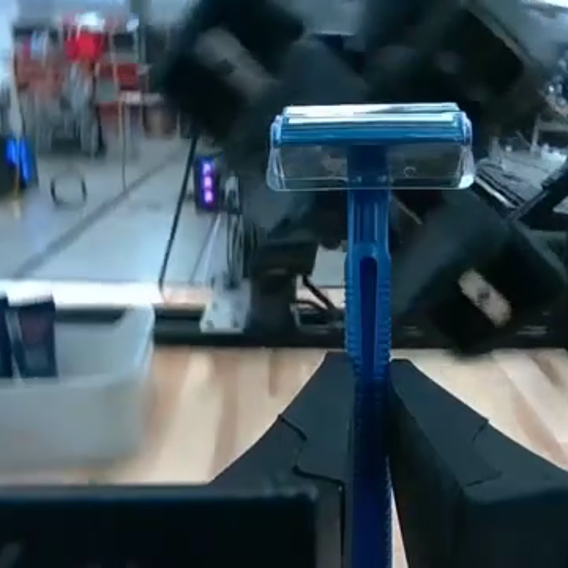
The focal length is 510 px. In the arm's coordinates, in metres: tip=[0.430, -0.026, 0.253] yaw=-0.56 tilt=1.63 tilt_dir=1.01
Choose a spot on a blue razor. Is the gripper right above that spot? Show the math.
Blue razor: pixel (366, 237)
Spot straight below the gripper: (367, 378)
Gap right in the picture ~ -0.002 m
Gap up in the picture ~ -0.002 m
Picture right, in the arm's axes = (cos(yaw), sin(yaw)) = (cos(-0.56), sin(-0.56)) = (0.847, -0.531)
Picture up, in the arm's axes = (-sin(yaw), cos(yaw)) = (0.531, 0.847)
Move = gap right * picture right + gap up * picture up = -0.002 * (0.847, -0.531) + (-0.002) * (0.531, 0.847) = (-0.003, -0.001) m
New position = tip + move = (0.430, -0.026) + (-0.003, -0.001) = (0.427, -0.027) m
Distance to move = sqrt((-0.003)**2 + (-0.001)**2) = 0.003 m
Lined up (within 0.02 m)? 0.003 < 0.02, so yes
